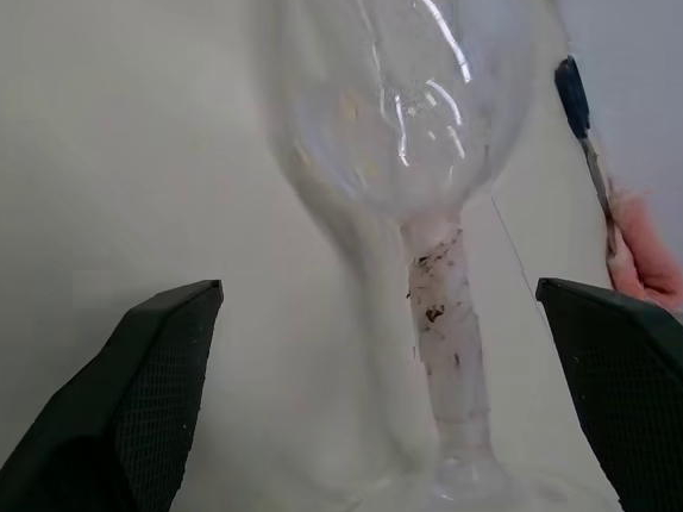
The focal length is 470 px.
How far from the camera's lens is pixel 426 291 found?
12.2cm

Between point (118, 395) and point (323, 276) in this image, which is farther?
point (323, 276)

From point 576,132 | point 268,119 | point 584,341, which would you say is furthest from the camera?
point 576,132

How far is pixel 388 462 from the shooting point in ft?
0.456

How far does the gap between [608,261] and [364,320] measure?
1.365ft

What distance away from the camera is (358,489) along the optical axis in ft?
0.421

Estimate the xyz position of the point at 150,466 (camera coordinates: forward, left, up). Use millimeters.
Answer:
(64, 26, -29)

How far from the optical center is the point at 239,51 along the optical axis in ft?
0.425

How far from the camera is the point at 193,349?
0.274 feet

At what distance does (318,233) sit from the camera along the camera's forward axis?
139 mm

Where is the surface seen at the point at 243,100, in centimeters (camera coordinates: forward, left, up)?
(12.9, 2.7, 4.3)

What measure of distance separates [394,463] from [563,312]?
0.075 m

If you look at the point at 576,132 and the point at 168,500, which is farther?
the point at 576,132

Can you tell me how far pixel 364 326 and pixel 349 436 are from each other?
32mm

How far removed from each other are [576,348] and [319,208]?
0.077 metres

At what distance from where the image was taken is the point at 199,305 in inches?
3.41

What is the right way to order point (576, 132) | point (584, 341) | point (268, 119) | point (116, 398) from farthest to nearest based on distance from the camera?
1. point (576, 132)
2. point (268, 119)
3. point (584, 341)
4. point (116, 398)

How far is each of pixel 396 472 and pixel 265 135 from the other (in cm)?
10.5

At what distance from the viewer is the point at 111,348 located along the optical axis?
0.218 ft

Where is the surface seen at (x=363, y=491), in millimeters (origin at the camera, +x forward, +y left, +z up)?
(129, -6, -65)

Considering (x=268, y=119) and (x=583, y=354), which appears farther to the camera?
(x=268, y=119)

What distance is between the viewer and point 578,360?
8.7 centimetres
